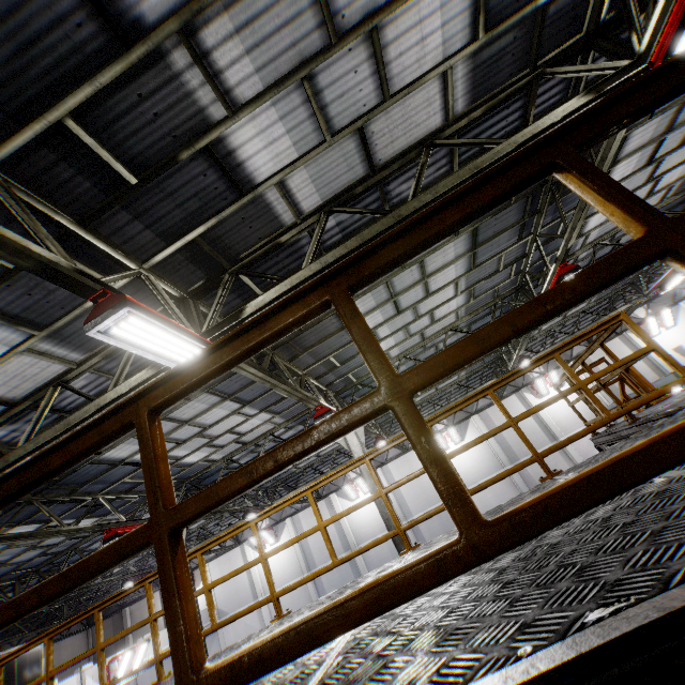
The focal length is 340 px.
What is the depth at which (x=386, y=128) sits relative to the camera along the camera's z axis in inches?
200

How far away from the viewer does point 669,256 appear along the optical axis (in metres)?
1.08

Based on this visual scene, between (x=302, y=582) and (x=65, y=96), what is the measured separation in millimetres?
6174

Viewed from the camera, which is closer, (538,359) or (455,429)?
(538,359)

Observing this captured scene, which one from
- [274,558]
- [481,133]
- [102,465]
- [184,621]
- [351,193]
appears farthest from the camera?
[274,558]

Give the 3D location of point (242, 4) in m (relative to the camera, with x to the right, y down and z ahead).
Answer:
(-0.98, -3.31, 3.36)

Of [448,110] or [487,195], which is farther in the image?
[448,110]

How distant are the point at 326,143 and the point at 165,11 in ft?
7.14

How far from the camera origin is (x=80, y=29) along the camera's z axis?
120 inches

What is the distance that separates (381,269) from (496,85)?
5797 mm

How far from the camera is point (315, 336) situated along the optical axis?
894 cm

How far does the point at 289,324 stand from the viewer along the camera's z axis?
141 centimetres

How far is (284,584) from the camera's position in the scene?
81.7 ft

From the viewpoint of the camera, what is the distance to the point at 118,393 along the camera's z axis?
5.59m

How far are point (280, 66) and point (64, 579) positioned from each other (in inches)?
190

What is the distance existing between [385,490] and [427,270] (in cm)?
575

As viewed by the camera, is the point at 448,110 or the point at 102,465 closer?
the point at 448,110

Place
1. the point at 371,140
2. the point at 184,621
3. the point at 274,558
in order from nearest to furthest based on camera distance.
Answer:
the point at 184,621 < the point at 371,140 < the point at 274,558

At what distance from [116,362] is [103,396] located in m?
1.14

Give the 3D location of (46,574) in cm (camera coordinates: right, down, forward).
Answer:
(-1292, 1012, 1495)

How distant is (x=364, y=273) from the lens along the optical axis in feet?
4.51

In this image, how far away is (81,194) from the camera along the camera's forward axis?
407 cm

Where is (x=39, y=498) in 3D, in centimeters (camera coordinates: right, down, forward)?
(-819, 421, 925)
